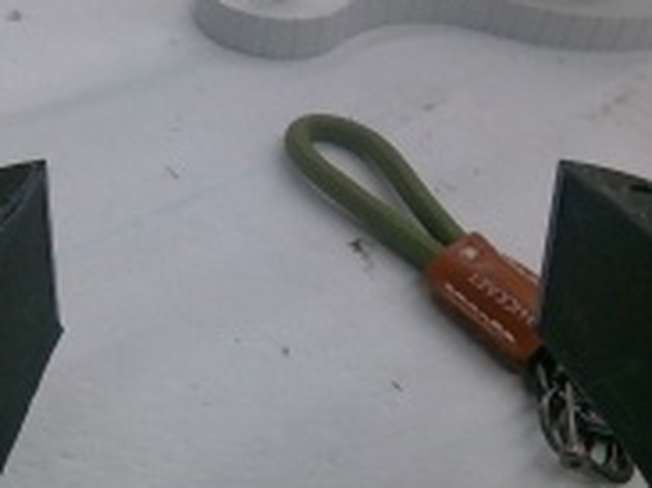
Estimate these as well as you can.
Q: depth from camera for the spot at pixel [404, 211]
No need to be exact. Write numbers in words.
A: twenty-three centimetres
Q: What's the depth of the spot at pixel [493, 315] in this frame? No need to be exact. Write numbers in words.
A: nineteen centimetres
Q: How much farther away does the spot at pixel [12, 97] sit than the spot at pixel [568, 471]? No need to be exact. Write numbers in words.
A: six centimetres
